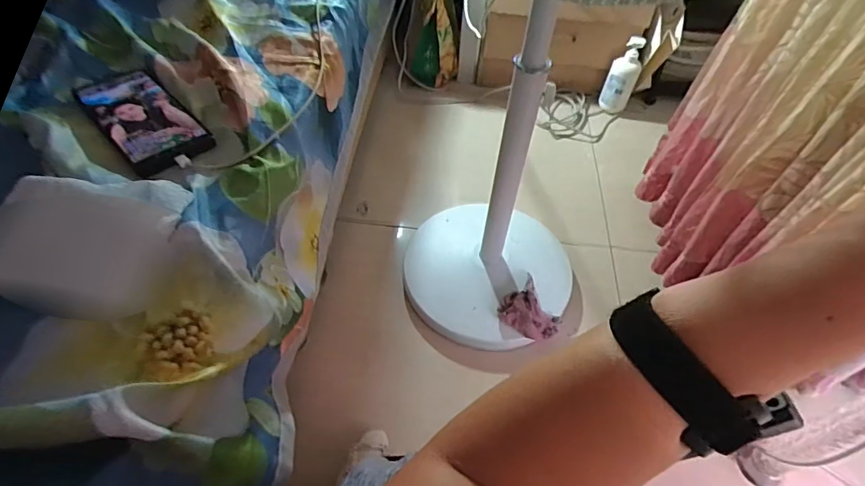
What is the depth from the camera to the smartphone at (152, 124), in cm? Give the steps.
Edge pixels: (73, 90), (215, 144)
Physical size across the line of sight ≈ 15.9 cm
Size in the image = √((215 − 73)² + (144 − 90)²) = 152 px
Focal length ≈ 480 px
Distance = focal length × physical size ÷ size in the image = 480 × 15.9 ÷ 152 = 50.2 cm
